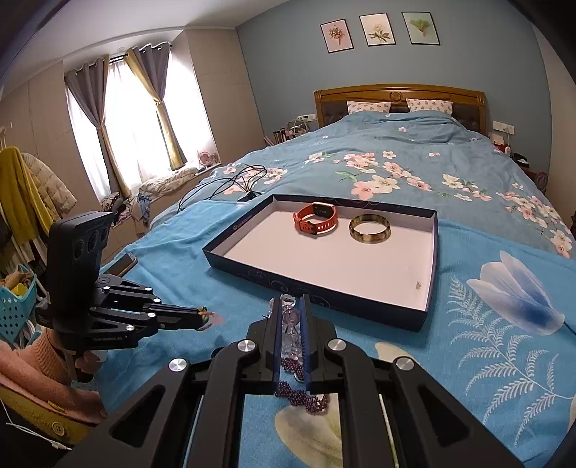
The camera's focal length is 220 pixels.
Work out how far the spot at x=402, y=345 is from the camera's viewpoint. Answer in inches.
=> 6.5 in
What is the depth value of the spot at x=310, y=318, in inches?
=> 3.8 in
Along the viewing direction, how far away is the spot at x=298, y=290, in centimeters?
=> 22.7 cm
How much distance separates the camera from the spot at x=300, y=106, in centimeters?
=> 225.0 cm
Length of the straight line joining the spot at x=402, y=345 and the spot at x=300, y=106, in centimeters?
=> 275.3 cm
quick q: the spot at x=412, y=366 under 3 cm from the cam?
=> no
